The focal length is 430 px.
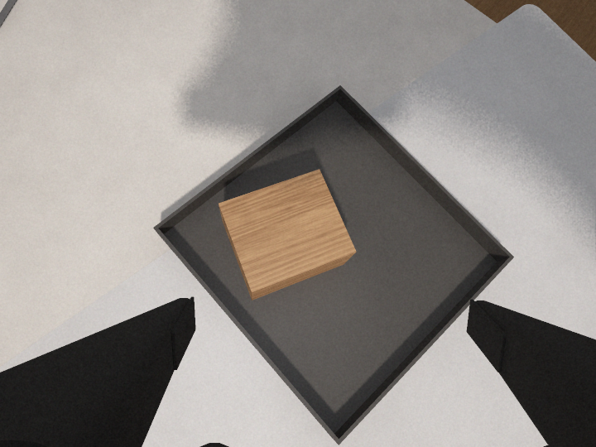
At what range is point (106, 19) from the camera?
310 millimetres

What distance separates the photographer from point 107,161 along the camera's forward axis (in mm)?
279

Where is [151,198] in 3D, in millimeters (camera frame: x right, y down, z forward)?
(-94, -16, 275)

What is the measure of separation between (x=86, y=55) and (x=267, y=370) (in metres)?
0.245

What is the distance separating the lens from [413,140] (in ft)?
1.004

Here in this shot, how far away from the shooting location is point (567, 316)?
28.0 cm

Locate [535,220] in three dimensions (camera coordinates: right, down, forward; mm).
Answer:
(164, -2, 297)

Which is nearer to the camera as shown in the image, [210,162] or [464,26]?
[210,162]

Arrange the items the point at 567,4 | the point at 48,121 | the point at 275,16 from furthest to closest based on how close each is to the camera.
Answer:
the point at 567,4
the point at 275,16
the point at 48,121

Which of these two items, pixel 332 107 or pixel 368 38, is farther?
pixel 368 38

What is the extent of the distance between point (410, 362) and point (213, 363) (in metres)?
0.112

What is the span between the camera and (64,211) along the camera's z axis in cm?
26.7

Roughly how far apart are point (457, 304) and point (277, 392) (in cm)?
12.3

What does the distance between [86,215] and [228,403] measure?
0.143m

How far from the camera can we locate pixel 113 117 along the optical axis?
0.946 feet

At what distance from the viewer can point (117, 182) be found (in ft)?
0.905

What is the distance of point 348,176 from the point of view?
290mm
